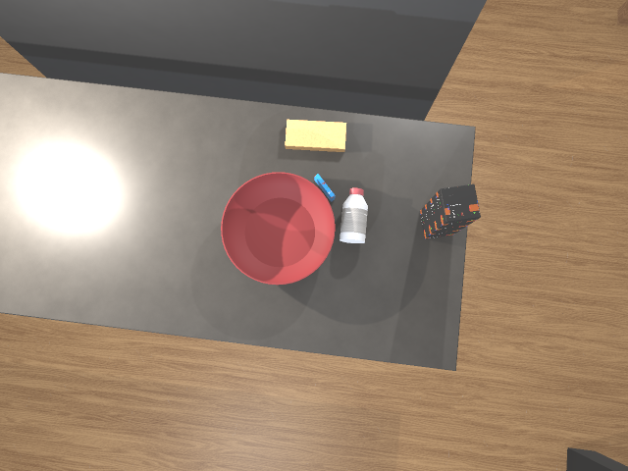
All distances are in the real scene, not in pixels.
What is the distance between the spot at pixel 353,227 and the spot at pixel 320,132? 225 millimeters
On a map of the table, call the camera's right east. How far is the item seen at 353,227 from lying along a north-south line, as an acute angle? 9°
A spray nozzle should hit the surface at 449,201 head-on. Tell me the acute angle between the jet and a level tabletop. 90°
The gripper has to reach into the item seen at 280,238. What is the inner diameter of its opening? 226 millimeters
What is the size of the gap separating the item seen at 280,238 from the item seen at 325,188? 17 millimeters
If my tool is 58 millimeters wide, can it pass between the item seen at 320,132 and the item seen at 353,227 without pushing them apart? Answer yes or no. yes
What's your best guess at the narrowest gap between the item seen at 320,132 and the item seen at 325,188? 61 millimeters
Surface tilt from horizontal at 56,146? 0°
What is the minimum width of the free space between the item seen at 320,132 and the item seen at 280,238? 77 millimeters
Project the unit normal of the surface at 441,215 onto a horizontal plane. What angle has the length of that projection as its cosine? 1°
